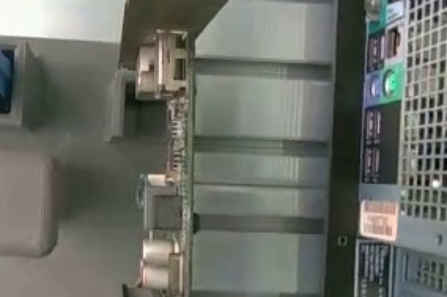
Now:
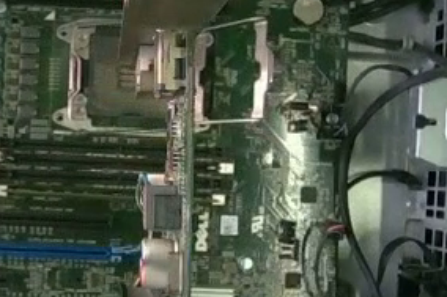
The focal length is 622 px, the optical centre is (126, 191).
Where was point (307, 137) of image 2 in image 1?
out of view
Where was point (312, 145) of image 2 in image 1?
out of view
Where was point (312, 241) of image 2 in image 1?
out of view
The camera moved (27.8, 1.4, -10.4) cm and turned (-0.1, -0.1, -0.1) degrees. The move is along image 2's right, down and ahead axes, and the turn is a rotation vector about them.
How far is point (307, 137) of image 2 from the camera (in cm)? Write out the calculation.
Match in image 1: out of view, so can't triangulate
Depth by eye ≈ 41.3 cm
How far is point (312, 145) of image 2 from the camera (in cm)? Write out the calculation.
Match in image 1: out of view, so can't triangulate
Depth by eye ≈ 41.4 cm
